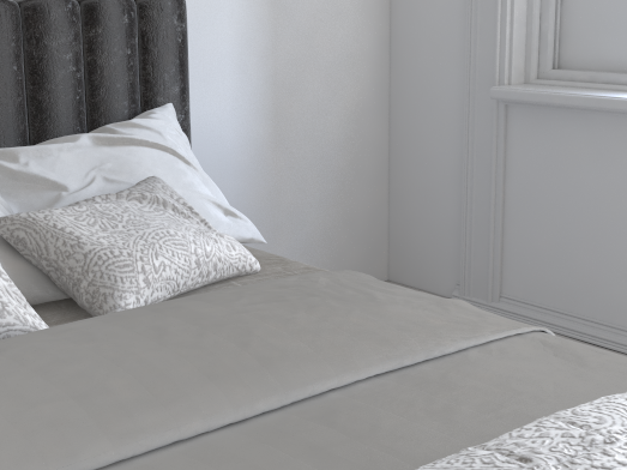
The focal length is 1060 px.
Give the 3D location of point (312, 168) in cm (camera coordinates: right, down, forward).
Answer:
(-1, -25, 397)

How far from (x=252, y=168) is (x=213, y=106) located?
0.93 ft

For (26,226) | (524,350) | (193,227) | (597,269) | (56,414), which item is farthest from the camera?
(597,269)

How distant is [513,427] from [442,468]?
10.9 inches

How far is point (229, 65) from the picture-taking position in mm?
3645

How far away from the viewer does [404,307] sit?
203cm

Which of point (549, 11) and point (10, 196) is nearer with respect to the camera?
point (10, 196)

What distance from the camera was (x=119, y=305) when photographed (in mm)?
2065

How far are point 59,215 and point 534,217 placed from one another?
2.00m

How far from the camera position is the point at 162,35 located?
9.39ft

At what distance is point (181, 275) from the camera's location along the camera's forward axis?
87.7 inches

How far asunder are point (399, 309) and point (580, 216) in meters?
1.74

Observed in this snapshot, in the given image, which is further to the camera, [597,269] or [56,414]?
[597,269]

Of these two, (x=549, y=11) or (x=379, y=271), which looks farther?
(x=379, y=271)

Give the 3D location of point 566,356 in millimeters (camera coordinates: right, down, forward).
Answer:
(439, 212, 1882)

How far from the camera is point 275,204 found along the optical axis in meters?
3.88

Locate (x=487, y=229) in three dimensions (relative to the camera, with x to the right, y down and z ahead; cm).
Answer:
(62, -2, 386)

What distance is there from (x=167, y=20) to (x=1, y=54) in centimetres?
49

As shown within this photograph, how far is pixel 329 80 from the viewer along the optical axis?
155 inches

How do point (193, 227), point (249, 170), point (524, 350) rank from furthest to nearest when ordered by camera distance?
point (249, 170) > point (193, 227) > point (524, 350)

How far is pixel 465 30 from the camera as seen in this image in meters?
3.82

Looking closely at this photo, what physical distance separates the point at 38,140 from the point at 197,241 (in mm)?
648

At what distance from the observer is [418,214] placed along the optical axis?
4143 millimetres
